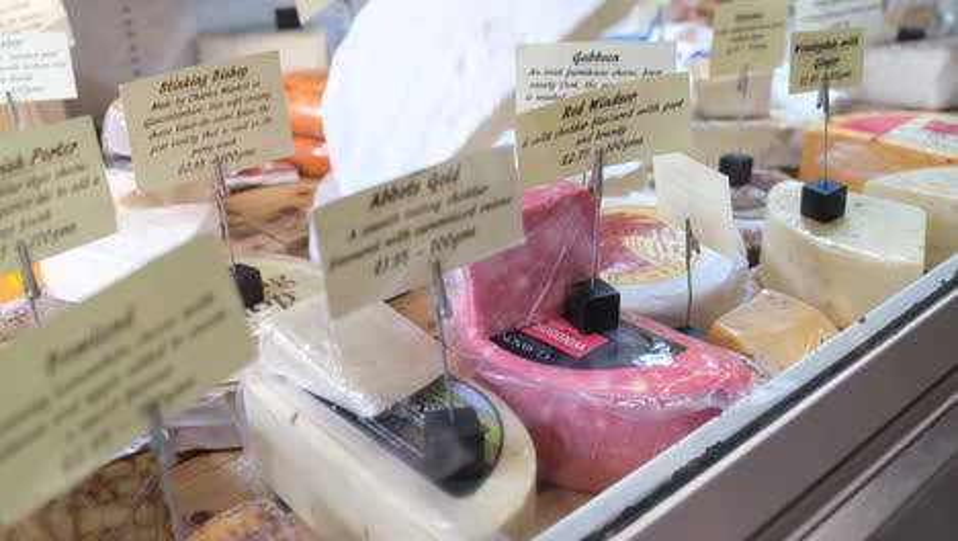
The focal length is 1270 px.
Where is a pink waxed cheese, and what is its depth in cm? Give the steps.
Location: (604, 400)
Edge pixels: (459, 367), (746, 390)
Apparent span = sqrt((746 - 459)**2 + (390 - 367)**2) = 288 px
True span ~ 14.1 cm
Distance from the camera = focal length * true span / apparent span = 1270 * 14.1 / 288 = 62.2 cm
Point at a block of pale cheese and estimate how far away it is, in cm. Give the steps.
Location: (351, 355)
Edge pixels: (260, 339), (441, 371)
Apparent span = sqrt((441 - 260)**2 + (371 - 339)**2) = 184 px
True span ~ 8.7 cm
Distance from the camera = focal length * true span / apparent span = 1270 * 8.7 / 184 = 60.0 cm
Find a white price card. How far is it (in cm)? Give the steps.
Location: (416, 228)
Edge pixels: (324, 269), (514, 183)
Apparent span = sqrt((514 - 324)**2 + (269 - 183)**2) = 209 px
True span ~ 8.7 cm
Distance from the camera = focal length * true span / apparent span = 1270 * 8.7 / 209 = 52.9 cm
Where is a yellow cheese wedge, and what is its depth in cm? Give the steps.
Location: (842, 253)
Edge pixels: (762, 248), (924, 257)
Apparent span = sqrt((924 - 762)**2 + (257 - 248)**2) = 162 px
True span ~ 10.0 cm
Distance from the camera = focal length * true span / apparent span = 1270 * 10.0 / 162 = 78.4 cm
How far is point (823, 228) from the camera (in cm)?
79.7
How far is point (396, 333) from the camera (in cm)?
61.7
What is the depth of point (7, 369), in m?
0.461
